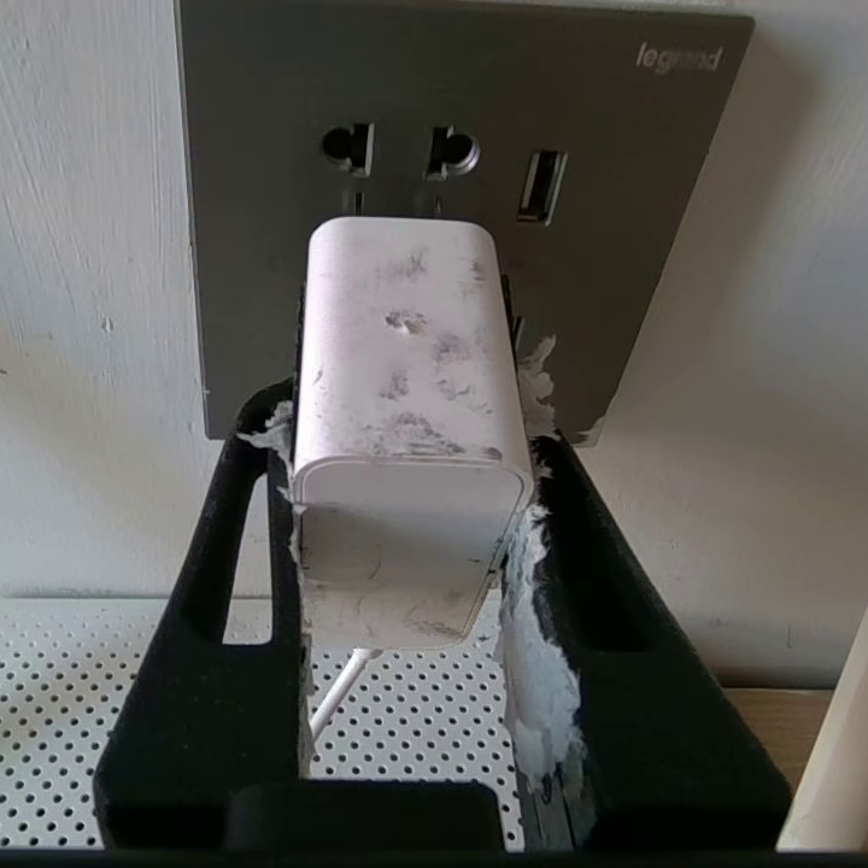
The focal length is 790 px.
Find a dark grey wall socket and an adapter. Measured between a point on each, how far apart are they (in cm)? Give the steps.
Dark grey wall socket: at (275, 182), depth: about 13.4 cm
Adapter: at (409, 386), depth: about 9.9 cm
Offset across the image: about 4.2 cm
Depth offset = 13.4 - 9.9 = 3.5 cm
Straight-line distance = sqrt(offset across the image^2 + depth offset^2) = sqrt(4.2^2 + 3.5^2) = 5.5 cm
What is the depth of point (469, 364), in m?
0.101
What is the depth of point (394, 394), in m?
0.098
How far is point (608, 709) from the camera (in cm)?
7.3
